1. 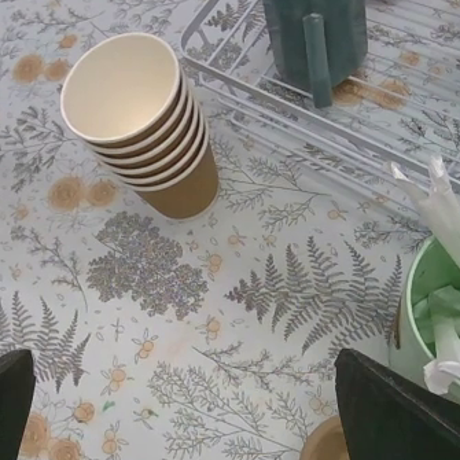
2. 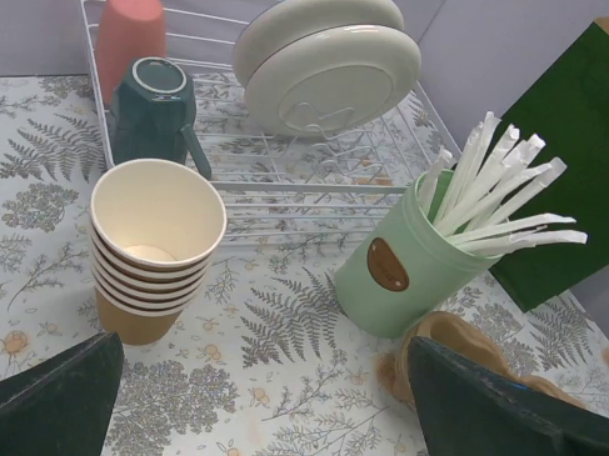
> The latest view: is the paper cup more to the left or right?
left
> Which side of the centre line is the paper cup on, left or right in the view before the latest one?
left
